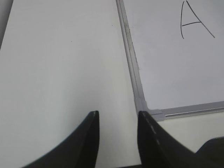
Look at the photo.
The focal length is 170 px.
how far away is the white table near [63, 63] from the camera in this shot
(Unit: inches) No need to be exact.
16 in.

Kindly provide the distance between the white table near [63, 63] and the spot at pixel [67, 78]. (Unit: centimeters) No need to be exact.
5 cm.

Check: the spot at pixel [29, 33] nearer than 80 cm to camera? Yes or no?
Yes.

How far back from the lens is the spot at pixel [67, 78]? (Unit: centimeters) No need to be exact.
39 cm.

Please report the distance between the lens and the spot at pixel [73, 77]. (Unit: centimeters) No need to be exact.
39 cm.

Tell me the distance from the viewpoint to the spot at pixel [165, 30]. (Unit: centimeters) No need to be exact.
42 cm.

